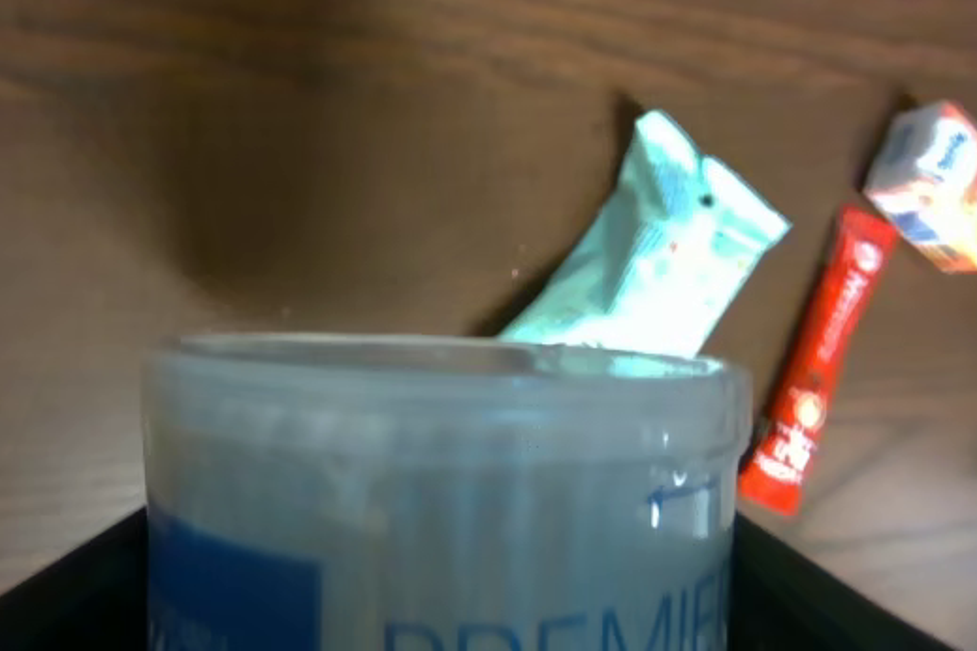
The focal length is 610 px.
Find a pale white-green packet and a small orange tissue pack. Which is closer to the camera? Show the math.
Pale white-green packet: at (654, 273), depth ~ 23.7 cm
Small orange tissue pack: at (942, 183), depth ~ 28.2 cm
Depths: 23.7 < 28.2
Closer: pale white-green packet
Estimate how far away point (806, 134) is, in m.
0.299
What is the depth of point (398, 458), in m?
0.060
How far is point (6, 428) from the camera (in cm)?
20.5
